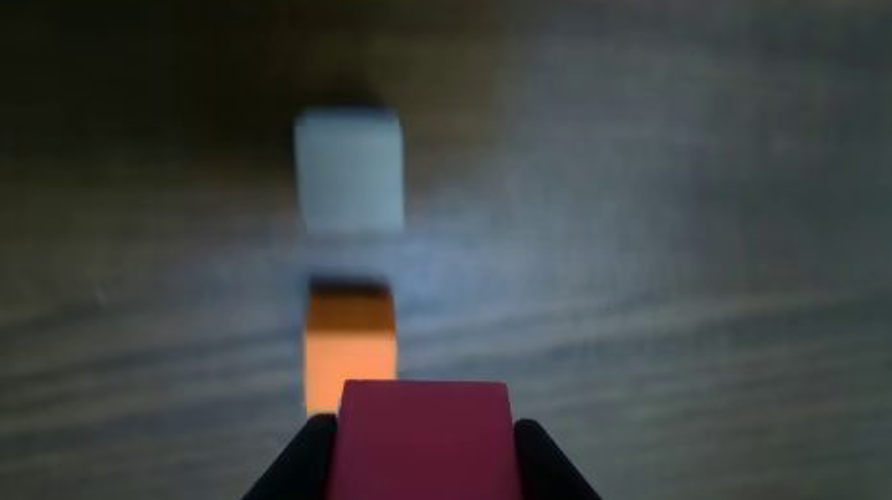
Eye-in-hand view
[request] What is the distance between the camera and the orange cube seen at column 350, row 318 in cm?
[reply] 17.8 centimetres
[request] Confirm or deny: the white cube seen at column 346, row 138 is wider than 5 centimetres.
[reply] Nope
